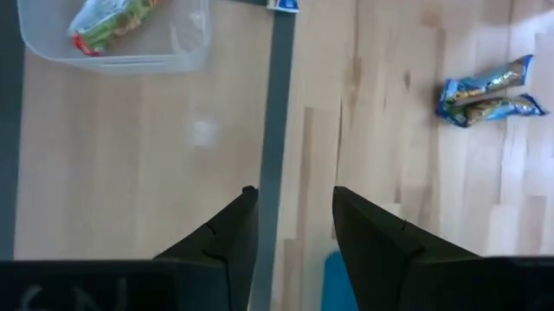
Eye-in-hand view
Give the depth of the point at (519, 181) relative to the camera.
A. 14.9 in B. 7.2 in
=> A. 14.9 in
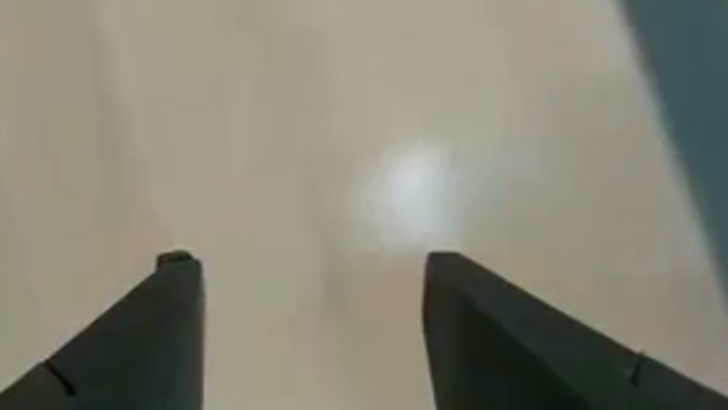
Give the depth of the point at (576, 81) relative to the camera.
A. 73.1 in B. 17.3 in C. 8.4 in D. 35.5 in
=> C. 8.4 in
